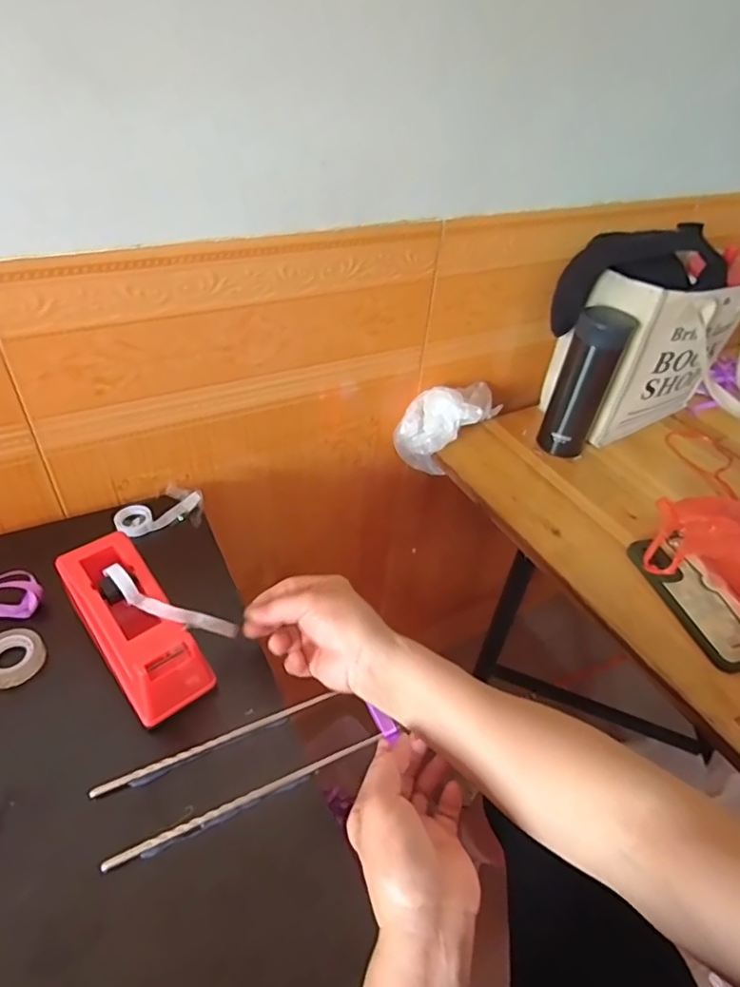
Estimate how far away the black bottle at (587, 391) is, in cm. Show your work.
Edges: (613, 308), (549, 454)
Physical size ≈ 20.8 cm
Size in the image = √((613 − 549)² + (454 − 308)²) = 159 px
Focal length ≈ 560 px
Depth = focal length × physical size ÷ size in the image = 560 × 20.8 ÷ 159 = 73.3 cm
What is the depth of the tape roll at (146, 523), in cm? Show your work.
Edges: (114, 525), (203, 502)
Physical size ≈ 9.8 cm
Size in the image = √((203 − 114)² + (525 − 502)²) = 92 px
Depth = focal length × physical size ÷ size in the image = 560 × 9.8 ÷ 92 = 59.7 cm
